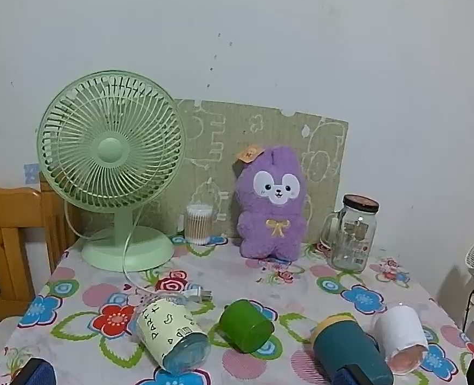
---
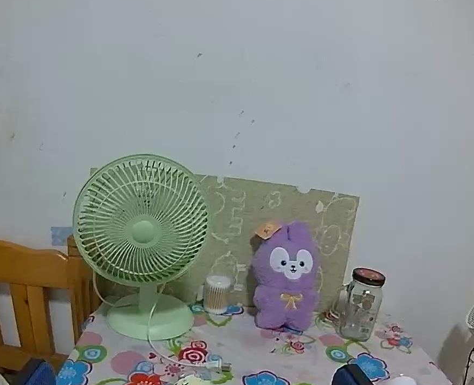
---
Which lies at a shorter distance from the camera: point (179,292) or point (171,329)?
Point (171,329).

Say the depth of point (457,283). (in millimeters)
810 millimeters.

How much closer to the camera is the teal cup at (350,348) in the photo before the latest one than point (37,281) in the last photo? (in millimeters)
306 millimeters.

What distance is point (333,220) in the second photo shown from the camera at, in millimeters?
740 millimeters.

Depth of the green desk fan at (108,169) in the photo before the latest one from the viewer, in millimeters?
439 millimeters.

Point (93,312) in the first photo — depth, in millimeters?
404 millimeters.

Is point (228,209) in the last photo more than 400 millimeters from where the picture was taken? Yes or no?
Yes.

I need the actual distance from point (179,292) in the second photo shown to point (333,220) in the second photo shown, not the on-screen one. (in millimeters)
387 millimeters.

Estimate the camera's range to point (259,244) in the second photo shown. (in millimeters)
723 millimeters.

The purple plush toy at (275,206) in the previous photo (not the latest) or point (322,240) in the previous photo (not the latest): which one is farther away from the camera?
Point (322,240) in the previous photo (not the latest).

